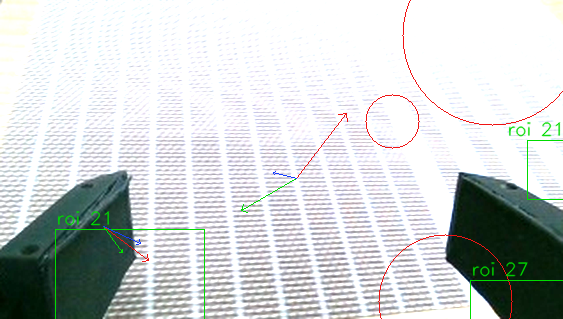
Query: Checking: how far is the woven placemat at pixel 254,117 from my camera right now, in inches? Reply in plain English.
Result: It's about 6.2 inches away.
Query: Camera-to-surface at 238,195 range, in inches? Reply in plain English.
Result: 5.3 inches or so.
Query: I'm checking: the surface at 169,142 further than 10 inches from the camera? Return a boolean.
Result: false
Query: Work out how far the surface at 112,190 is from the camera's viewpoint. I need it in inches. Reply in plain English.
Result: Maybe 3.1 inches.
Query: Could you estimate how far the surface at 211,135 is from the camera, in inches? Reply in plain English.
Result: The camera is 5.8 inches from the surface at 211,135.
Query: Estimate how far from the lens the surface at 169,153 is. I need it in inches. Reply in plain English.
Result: That's 5.5 inches.
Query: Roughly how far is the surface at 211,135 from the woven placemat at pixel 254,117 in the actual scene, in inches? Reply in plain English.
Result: The distance is about 0.8 inches.
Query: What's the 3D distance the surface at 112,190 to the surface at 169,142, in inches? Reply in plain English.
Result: I'd say 2.5 inches.
